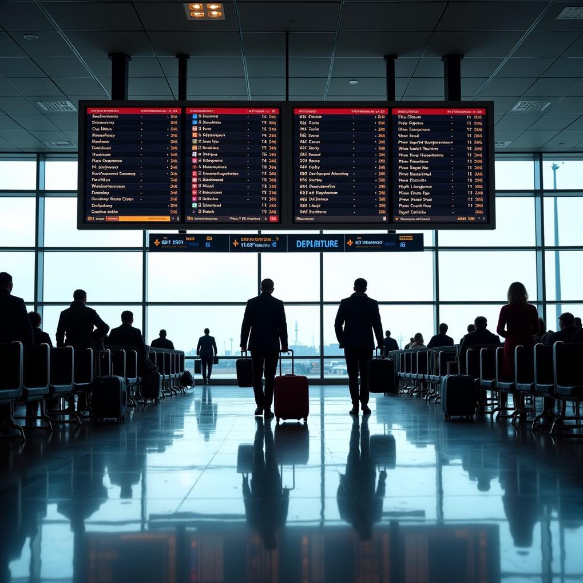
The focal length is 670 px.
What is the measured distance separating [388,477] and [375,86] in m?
7.73

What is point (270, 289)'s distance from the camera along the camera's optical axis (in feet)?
25.2

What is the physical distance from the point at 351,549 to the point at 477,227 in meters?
5.77

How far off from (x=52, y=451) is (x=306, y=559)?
331cm

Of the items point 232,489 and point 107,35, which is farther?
point 107,35

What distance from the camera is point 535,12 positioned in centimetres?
747

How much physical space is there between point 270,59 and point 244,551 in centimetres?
789

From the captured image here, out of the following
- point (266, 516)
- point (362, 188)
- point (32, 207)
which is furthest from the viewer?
point (32, 207)

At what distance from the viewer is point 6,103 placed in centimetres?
1130

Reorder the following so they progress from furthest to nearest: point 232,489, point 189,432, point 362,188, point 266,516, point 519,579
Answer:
point 362,188
point 189,432
point 232,489
point 266,516
point 519,579

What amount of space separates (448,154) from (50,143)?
9.82 meters

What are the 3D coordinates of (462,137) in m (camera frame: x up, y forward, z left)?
(1.75, 7.65, -1.94)

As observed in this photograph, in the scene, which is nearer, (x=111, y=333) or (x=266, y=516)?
(x=266, y=516)

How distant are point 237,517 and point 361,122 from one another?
572 cm

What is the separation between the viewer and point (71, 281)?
53.6 ft

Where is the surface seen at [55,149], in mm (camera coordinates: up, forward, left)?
(3170, 14985, 5258)

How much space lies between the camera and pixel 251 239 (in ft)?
36.4

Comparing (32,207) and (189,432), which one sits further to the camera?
(32,207)

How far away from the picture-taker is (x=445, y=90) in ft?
27.1

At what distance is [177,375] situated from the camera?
12.8 meters

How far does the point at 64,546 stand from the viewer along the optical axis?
7.77 ft

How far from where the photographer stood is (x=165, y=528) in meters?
2.60

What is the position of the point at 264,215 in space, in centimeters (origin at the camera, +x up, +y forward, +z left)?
(83, 743, 30)
